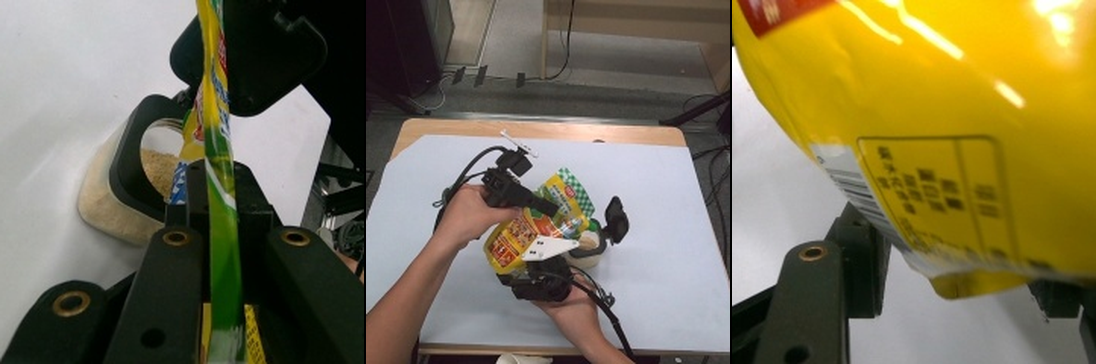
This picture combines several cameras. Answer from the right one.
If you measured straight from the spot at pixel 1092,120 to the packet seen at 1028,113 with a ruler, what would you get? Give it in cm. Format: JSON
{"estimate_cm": 0.9}
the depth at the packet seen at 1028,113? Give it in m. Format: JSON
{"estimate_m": 0.050}
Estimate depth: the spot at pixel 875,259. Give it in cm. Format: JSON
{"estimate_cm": 7.8}
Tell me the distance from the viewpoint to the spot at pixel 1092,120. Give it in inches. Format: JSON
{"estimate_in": 1.8}
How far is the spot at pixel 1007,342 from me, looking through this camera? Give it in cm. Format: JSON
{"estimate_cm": 13.4}
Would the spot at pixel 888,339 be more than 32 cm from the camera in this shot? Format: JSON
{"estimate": false}
